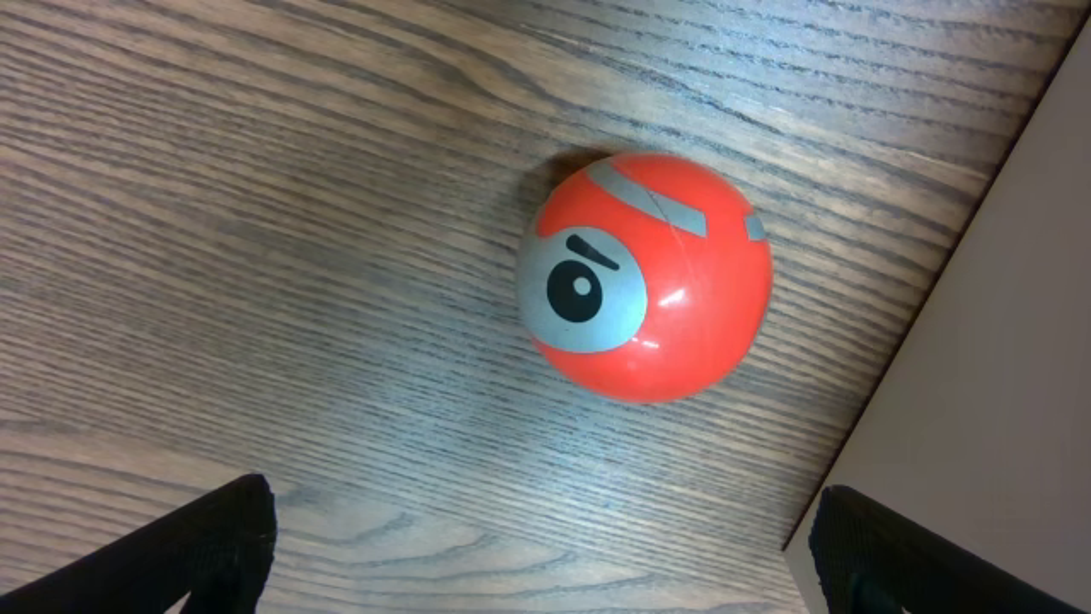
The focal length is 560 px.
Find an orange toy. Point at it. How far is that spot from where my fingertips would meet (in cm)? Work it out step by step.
Where the fingertips would meet: at (542, 504), depth ~ 9.5 cm
Orange toy: at (645, 258), depth ~ 10.6 cm
Forward = object depth - fingertip depth = 10.6 - 9.5 = 1.1 cm
Right of the fingertips ~ 2.0 cm
Down from the fingertips ~ -4.3 cm
Distance = sqrt(forward**2 + right**2 + down**2) = sqrt(1.1**2 + 2.0**2 + (-4.3)**2) = 4.9 cm
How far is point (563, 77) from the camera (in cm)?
14.5
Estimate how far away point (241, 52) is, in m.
0.14
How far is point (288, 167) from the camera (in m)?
0.15
